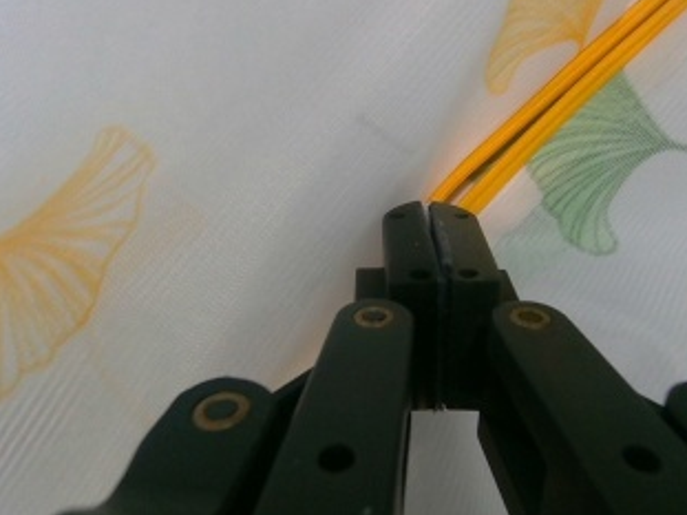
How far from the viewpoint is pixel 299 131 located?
12.4 centimetres

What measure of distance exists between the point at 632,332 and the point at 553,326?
0.075 m

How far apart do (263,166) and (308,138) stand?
0.044 feet

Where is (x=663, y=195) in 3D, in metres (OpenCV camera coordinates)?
(0.090, -0.017, 0.125)

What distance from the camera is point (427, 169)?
122mm

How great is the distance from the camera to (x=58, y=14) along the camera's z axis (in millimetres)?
117

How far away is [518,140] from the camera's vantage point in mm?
127

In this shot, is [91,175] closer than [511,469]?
No

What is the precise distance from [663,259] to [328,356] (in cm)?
10.8

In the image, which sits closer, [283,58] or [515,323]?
[515,323]

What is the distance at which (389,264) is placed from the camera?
8.8cm

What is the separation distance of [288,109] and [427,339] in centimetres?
7.1

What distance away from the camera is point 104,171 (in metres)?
0.121

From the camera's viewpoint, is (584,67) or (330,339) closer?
(330,339)

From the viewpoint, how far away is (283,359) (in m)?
0.125

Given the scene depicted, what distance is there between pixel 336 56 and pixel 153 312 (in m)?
0.079

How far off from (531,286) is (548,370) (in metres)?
0.070

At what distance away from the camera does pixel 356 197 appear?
0.411ft

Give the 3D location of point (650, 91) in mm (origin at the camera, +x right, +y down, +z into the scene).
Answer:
(86, -46, 125)

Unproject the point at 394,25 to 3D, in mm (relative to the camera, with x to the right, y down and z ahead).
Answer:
(13, -60, 122)

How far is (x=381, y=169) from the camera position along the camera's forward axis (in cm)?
12.5
